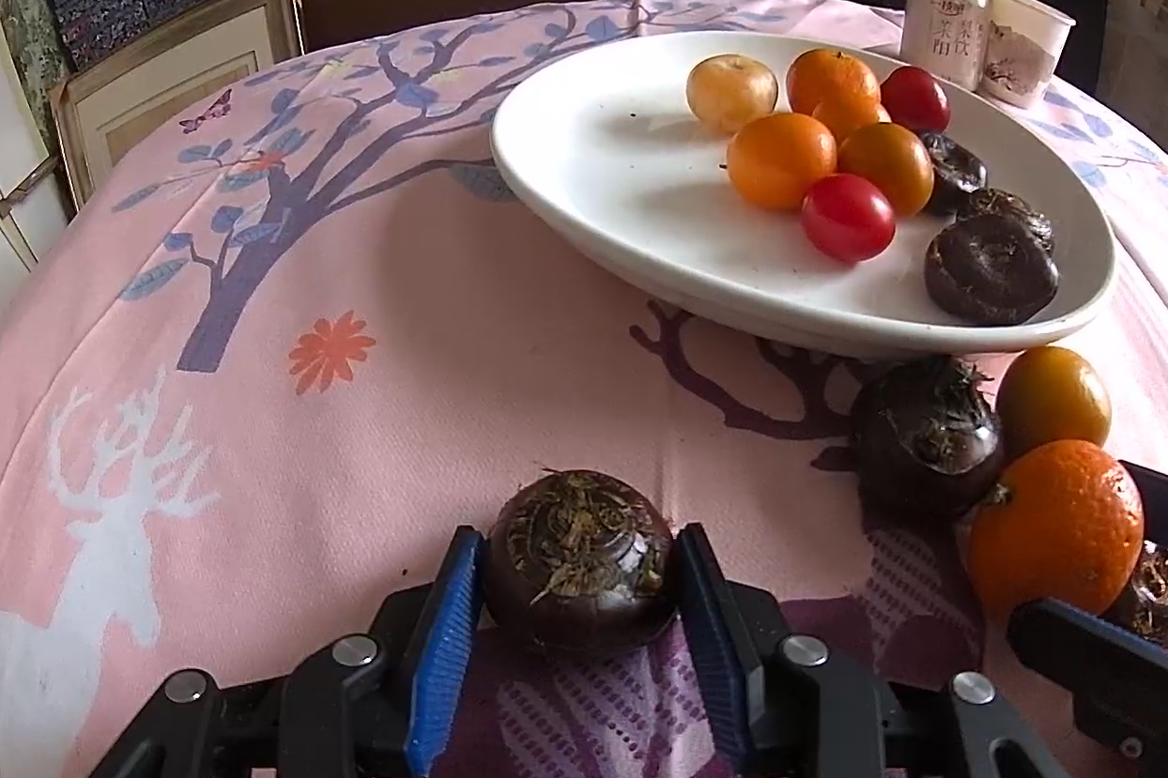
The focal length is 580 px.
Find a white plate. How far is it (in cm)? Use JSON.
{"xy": [598, 141], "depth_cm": 23.5}
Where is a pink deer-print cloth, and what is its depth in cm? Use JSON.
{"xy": [301, 348], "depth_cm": 18.0}
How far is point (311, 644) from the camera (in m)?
0.118
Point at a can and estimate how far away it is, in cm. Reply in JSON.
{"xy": [943, 5], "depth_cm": 25.9}
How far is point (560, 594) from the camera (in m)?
0.101
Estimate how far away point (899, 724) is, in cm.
6.3
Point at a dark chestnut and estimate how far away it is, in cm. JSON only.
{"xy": [577, 547], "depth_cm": 10.5}
